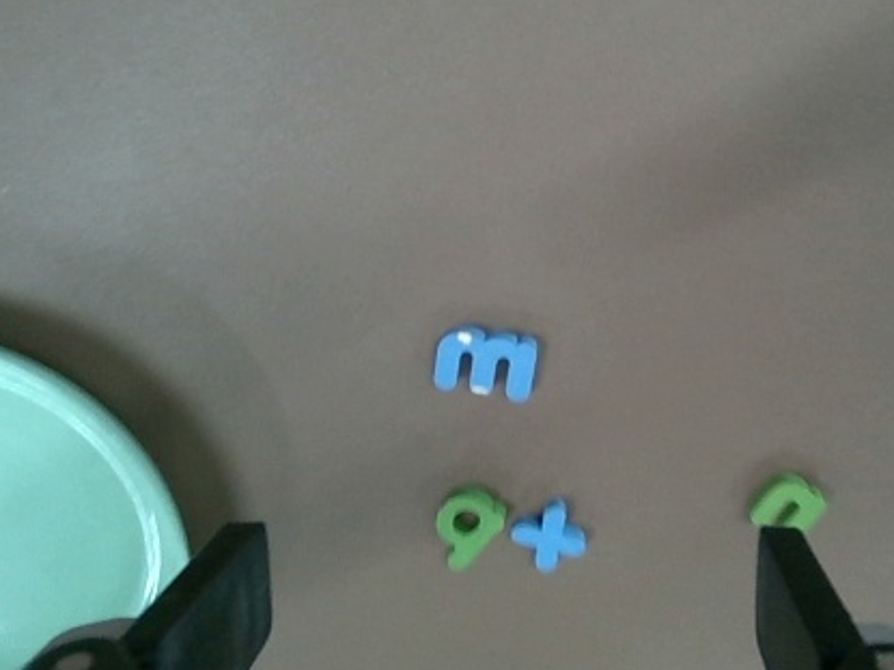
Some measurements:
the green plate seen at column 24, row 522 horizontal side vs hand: left
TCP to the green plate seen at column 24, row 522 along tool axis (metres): 0.166
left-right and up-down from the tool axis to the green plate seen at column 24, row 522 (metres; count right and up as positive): -0.209, -0.060
